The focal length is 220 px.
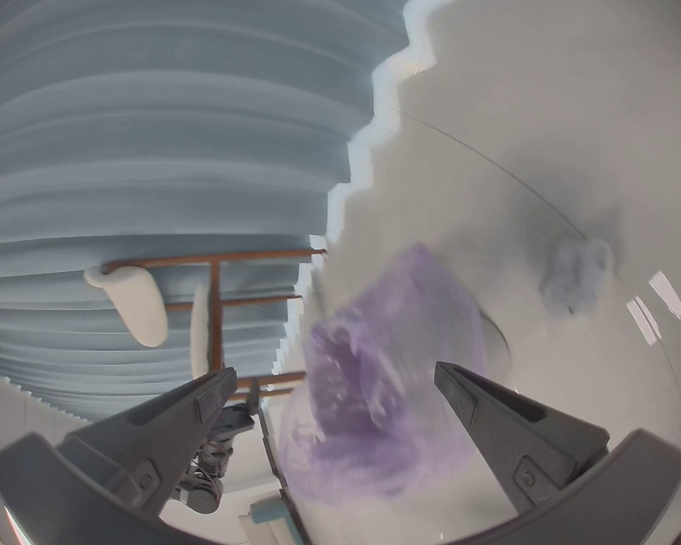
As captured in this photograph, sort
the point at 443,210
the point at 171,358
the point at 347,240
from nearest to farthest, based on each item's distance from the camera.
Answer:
the point at 443,210 → the point at 347,240 → the point at 171,358

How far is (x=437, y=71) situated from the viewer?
1.021 feet

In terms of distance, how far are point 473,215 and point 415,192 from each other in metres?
0.139

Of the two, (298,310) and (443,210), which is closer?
(443,210)

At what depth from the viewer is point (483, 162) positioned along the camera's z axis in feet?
0.930

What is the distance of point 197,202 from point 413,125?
56.0cm

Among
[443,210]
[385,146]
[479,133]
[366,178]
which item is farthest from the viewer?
[366,178]

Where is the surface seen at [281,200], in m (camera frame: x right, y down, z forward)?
(-0.176, -0.213, 0.621)

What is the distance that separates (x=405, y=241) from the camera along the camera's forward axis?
1.493 ft

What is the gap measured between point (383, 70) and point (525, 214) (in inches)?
19.73

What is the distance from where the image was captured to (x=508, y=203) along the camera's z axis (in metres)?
0.260

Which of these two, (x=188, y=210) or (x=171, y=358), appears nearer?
(x=188, y=210)

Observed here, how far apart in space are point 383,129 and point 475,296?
0.431m

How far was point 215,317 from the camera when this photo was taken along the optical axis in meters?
0.600

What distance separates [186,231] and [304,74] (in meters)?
0.477

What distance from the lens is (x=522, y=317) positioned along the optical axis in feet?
0.839

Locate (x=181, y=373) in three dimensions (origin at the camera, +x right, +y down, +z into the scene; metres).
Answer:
(-1.041, 0.672, 1.179)

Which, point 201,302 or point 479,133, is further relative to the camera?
point 201,302

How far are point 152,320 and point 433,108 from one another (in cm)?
104.8

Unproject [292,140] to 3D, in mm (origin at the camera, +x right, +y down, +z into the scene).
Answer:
(-119, -321, 478)

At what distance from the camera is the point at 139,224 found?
44.0cm

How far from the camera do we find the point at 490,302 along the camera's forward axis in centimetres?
30.1

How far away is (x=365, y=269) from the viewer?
58.9cm
